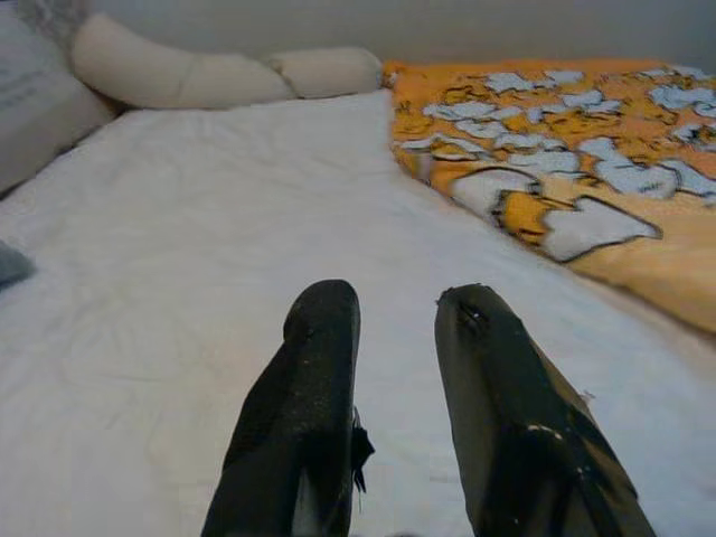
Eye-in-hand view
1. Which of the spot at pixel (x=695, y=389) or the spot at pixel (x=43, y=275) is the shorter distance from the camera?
The spot at pixel (x=695, y=389).
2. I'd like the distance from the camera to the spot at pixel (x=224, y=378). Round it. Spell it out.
Thirty-seven centimetres.
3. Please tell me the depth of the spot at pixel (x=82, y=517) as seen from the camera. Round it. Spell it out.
Twenty-eight centimetres.
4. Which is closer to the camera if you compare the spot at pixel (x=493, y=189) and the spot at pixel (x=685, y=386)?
The spot at pixel (x=685, y=386).
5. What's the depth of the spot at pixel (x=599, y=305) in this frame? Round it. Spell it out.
Forty-two centimetres.
